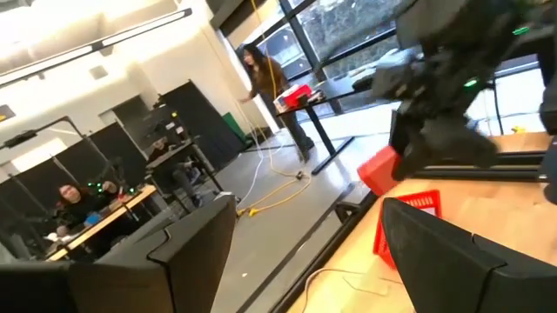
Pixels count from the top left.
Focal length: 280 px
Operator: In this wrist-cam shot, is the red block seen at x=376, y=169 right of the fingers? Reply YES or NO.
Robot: YES
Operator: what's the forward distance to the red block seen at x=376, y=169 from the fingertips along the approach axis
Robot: 0.234 metres
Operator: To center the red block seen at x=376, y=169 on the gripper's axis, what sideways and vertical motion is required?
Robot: 0.109 metres to the right, 0.079 metres down
